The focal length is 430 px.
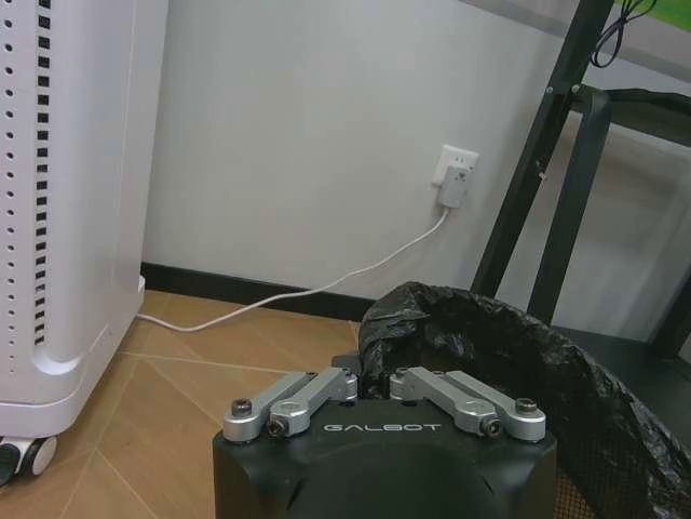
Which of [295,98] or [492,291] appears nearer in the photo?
[295,98]

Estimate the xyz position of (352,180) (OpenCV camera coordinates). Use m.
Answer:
(0.010, -0.175, 0.880)

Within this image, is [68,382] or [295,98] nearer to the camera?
[68,382]

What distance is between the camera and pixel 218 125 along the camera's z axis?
2.625 feet

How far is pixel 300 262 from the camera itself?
0.929 metres

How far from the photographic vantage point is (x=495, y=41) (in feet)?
2.702

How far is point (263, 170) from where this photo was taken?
844mm

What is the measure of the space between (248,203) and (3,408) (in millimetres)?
541

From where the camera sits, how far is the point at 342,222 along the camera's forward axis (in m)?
0.911

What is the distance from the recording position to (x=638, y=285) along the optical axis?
3.633 ft

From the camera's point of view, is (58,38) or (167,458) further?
(167,458)

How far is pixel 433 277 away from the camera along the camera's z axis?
993 millimetres

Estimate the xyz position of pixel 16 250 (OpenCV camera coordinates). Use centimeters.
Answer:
(-28.5, -1.2, 36.2)

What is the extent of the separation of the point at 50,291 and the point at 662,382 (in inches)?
44.42

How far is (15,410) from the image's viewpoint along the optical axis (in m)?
0.416

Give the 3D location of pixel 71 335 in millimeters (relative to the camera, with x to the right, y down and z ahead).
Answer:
(-279, 72, 425)

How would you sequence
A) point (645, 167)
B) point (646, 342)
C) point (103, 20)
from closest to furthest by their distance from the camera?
point (103, 20), point (645, 167), point (646, 342)

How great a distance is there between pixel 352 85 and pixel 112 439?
69.9 centimetres

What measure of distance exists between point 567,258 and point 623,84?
48.2 cm

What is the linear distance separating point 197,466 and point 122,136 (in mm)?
397

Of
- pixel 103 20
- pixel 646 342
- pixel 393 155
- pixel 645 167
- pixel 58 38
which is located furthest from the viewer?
pixel 646 342

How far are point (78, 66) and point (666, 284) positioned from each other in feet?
4.393

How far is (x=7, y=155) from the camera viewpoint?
1.103 ft
